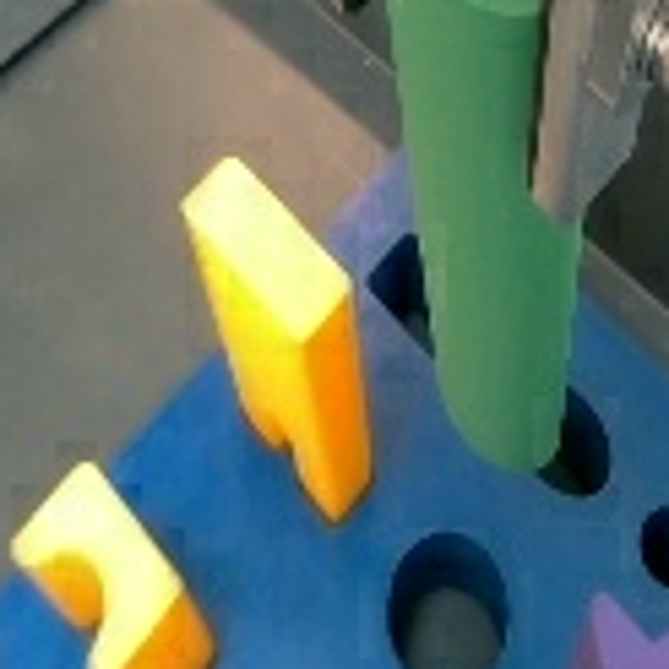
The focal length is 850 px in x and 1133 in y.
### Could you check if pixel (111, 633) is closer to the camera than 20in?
yes

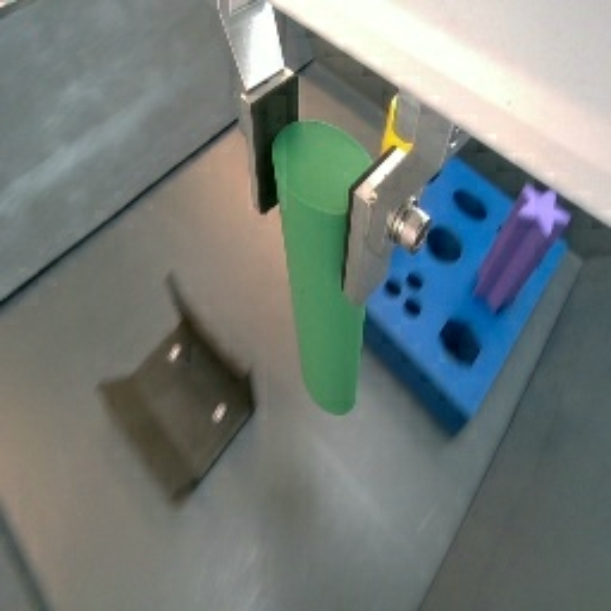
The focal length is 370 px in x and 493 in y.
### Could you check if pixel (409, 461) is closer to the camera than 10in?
no

